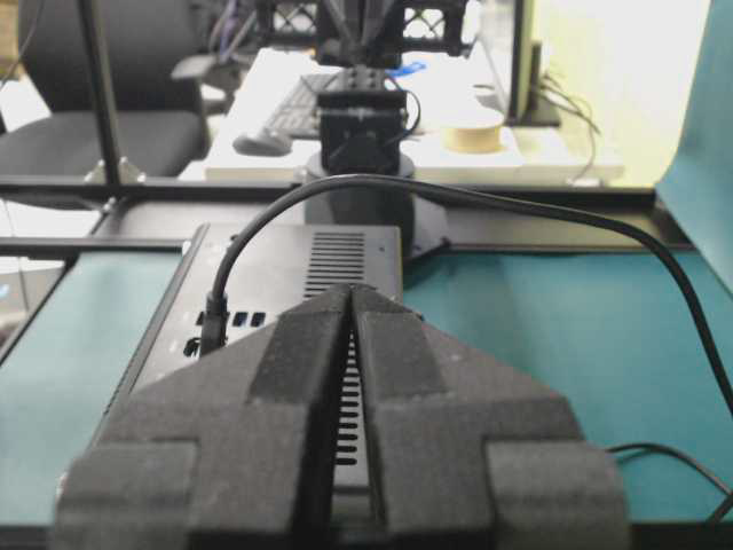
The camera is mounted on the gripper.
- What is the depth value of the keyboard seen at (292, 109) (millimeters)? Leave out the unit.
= 1247
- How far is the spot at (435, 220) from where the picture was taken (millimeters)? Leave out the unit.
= 848
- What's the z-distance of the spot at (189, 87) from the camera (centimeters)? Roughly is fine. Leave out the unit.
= 199
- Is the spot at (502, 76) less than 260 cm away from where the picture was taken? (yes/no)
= yes
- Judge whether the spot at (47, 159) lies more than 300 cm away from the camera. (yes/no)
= no
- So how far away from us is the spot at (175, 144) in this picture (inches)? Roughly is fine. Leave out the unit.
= 72
